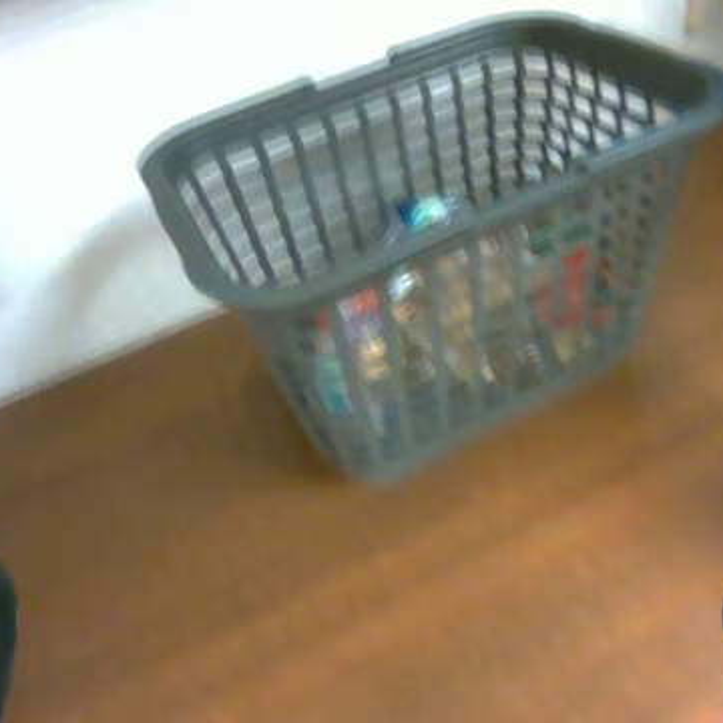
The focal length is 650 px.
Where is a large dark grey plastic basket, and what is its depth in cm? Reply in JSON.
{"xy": [527, 113], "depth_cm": 71.3}
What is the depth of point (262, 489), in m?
0.63
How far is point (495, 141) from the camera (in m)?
0.72
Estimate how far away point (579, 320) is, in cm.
57.8
